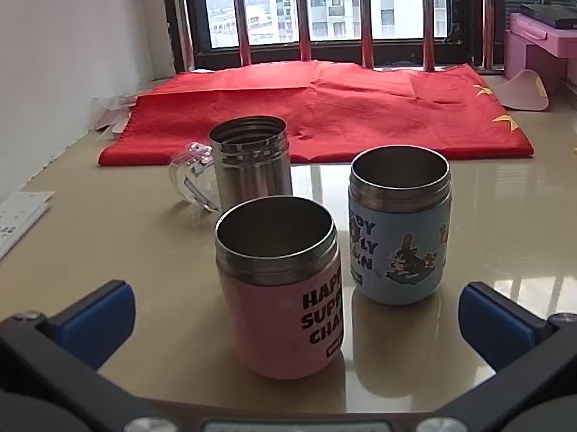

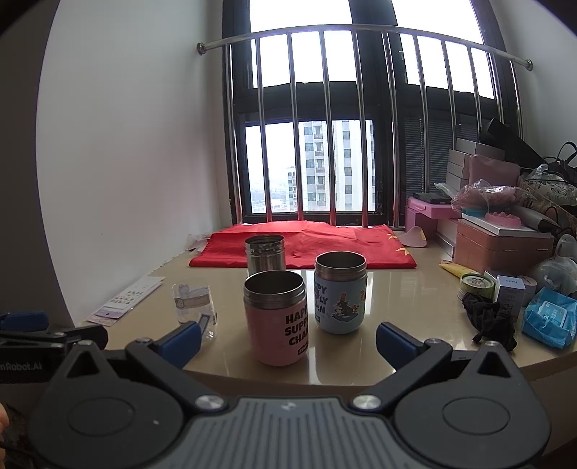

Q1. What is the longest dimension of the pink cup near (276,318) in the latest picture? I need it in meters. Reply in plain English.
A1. The span of the pink cup near (276,318) in the latest picture along its longest direction is 0.134 m.

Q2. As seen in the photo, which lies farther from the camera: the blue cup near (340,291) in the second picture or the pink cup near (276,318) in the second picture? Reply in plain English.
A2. Depth comparison of the blue cup near (340,291) in the second picture and the pink cup near (276,318) in the second picture: the farther is the blue cup.

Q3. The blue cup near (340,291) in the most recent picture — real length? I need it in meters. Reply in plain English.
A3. The span of the blue cup near (340,291) in the most recent picture along its longest direction is 0.136 m.

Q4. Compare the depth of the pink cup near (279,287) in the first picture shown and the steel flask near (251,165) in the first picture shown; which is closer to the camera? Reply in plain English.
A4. Comparing the pink cup near (279,287) in the first picture shown with the steel flask near (251,165) in the first picture shown, the nearer to the camera is the pink cup.

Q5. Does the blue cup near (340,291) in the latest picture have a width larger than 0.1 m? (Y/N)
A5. N

